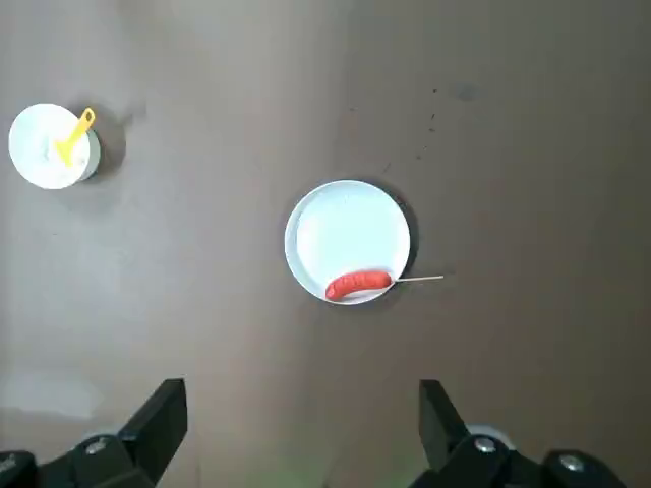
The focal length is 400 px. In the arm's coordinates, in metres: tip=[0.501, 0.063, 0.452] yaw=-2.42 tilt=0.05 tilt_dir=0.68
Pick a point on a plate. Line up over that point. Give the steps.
Plate: pixel (345, 234)
Where the gripper would land: (337, 248)
Offset right in the picture ≈ 0.012 m
Offset up in the picture ≈ 0.021 m
Picture right, in the arm's axes = (cos(yaw), sin(yaw)) = (cos(-2.42), sin(-2.42)) = (-0.751, -0.661)
Picture up, in the arm's axes = (-sin(yaw), cos(yaw)) = (0.661, -0.751)
Move = offset right × picture right + offset up × picture up = 0.012 × (-0.751, -0.661) + 0.021 × (0.661, -0.751) = (0.005, -0.024) m
Goal = tip + move = (0.501, 0.063) + (0.005, -0.024) = (0.506, 0.039) m
Distance to move = √(0.005² + (-0.024)²) = 0.025 m
Lined up to begin with (within 0.02 m)? 0.025 ≥ 0.02, so no
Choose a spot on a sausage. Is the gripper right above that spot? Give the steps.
Sausage: pixel (358, 286)
Where the gripper would land: (337, 248)
Offset right in the picture ≈ 0.031 m
Offset up in the picture ≈ -0.053 m
Picture right, in the arm's axes = (cos(yaw), sin(yaw)) = (cos(-2.42), sin(-2.42)) = (-0.751, -0.661)
Picture up, in the arm's axes = (-sin(yaw), cos(yaw)) = (0.661, -0.751)
Move = offset right × picture right + offset up × picture up = 0.031 × (-0.751, -0.661) + (-0.053) × (0.661, -0.751) = (-0.058, 0.019) m
Goal = tip + move = (0.501, 0.063) + (-0.058, 0.019) = (0.443, 0.082) m
Distance to move = √((-0.058)² + 0.019²) = 0.061 m
Lined up (within 0.02 m)? 0.061 ≥ 0.02, so no
